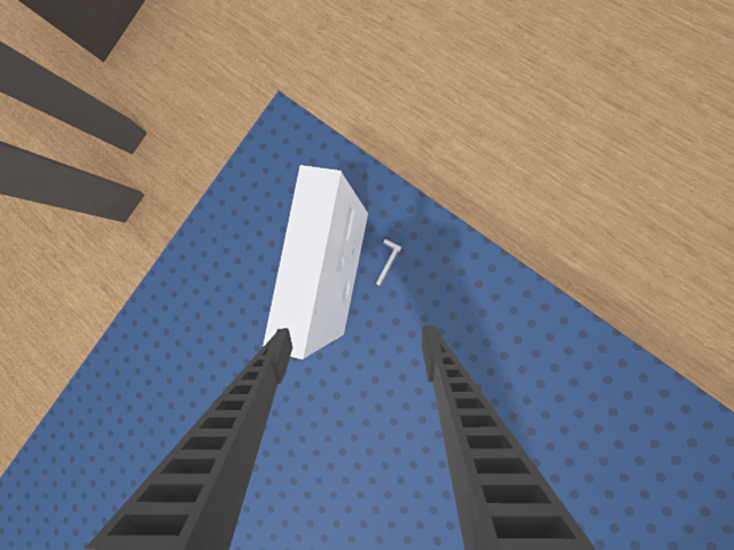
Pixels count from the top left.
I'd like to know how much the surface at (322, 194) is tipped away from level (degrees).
0
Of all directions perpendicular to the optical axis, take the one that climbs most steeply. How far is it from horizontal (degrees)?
10
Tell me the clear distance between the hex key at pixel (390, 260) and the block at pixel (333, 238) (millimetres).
30
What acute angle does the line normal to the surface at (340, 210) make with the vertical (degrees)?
90
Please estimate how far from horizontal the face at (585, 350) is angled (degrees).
0
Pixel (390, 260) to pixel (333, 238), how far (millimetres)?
134
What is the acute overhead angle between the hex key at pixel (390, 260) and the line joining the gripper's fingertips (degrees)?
61
